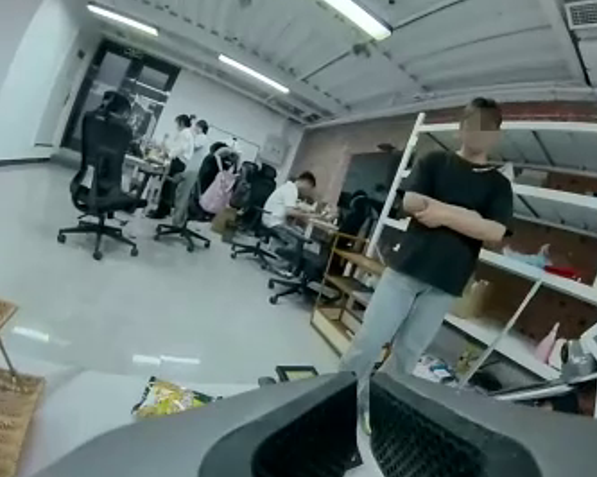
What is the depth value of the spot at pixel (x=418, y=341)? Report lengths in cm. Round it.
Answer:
Approx. 107 cm.
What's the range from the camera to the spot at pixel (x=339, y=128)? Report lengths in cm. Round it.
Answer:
Approx. 461 cm.
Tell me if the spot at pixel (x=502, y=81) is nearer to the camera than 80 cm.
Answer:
No.
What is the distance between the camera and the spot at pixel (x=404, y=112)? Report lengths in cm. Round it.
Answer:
Approx. 311 cm.
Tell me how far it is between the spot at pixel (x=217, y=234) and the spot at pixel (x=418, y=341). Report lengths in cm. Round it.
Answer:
Approx. 336 cm.
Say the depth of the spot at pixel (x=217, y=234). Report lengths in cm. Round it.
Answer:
Approx. 394 cm.
